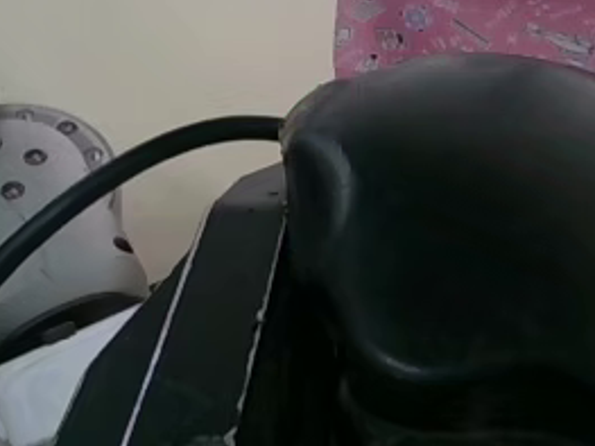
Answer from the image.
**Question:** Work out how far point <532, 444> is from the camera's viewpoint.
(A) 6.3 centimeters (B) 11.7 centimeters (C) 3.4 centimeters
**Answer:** A

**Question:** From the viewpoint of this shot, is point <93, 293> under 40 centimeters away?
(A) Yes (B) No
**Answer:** A

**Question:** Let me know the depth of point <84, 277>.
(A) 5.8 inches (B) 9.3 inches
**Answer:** B

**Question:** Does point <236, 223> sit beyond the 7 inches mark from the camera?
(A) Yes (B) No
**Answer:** B

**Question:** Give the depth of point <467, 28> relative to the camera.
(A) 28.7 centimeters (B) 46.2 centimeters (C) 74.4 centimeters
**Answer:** A

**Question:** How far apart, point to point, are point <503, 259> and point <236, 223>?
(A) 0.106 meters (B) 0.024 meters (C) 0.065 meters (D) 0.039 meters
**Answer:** B

